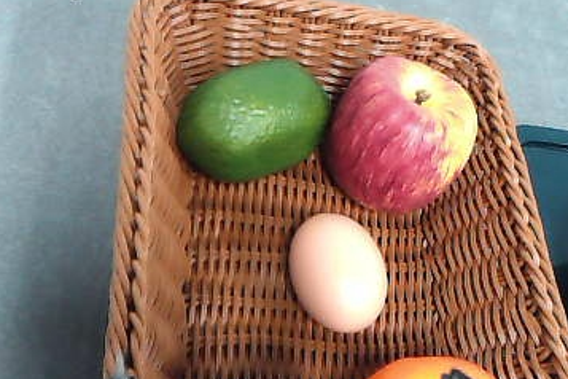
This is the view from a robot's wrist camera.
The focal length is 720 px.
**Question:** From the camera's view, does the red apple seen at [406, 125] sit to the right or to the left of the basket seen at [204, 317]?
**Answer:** right

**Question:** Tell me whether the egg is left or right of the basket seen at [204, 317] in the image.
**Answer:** right

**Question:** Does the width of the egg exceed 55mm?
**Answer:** No

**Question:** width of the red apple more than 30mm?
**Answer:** Yes

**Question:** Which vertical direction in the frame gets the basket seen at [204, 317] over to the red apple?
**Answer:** up

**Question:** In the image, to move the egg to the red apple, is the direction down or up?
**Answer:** up

